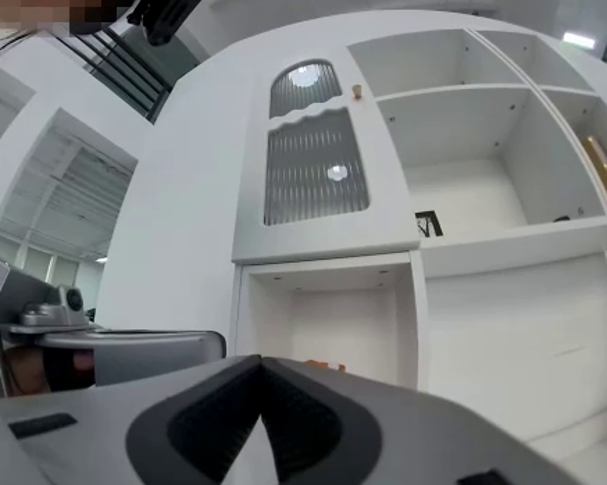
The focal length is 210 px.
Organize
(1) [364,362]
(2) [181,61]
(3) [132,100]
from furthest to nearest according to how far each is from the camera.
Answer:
1. (2) [181,61]
2. (3) [132,100]
3. (1) [364,362]

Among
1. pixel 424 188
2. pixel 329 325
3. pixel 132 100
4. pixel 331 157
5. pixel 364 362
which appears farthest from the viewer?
pixel 132 100

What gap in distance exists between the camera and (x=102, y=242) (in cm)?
296.3

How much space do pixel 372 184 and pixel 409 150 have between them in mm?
313

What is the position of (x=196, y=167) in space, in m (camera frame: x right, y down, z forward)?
(-0.539, -0.395, 0.953)

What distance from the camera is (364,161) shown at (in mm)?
339

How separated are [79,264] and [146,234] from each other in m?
5.469

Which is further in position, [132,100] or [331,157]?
[132,100]

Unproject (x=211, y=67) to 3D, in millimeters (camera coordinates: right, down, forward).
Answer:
(-846, -1796, 1627)

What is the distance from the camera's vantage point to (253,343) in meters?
0.334

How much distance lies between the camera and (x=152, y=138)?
145.1 cm

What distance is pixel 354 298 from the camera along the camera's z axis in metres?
0.490

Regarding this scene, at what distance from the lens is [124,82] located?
4.567 ft

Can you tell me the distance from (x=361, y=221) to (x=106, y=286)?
1465 millimetres

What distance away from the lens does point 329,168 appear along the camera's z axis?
0.360m

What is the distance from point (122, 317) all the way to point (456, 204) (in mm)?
1411

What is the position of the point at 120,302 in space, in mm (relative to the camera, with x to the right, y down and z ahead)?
(-954, 319, 821)

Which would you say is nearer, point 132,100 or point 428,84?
point 428,84

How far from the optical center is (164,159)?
1162mm

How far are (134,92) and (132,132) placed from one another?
30.39 inches

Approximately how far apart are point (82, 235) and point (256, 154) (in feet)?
14.966

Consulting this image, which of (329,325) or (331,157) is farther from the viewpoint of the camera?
(329,325)

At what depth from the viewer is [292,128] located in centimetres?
42.8
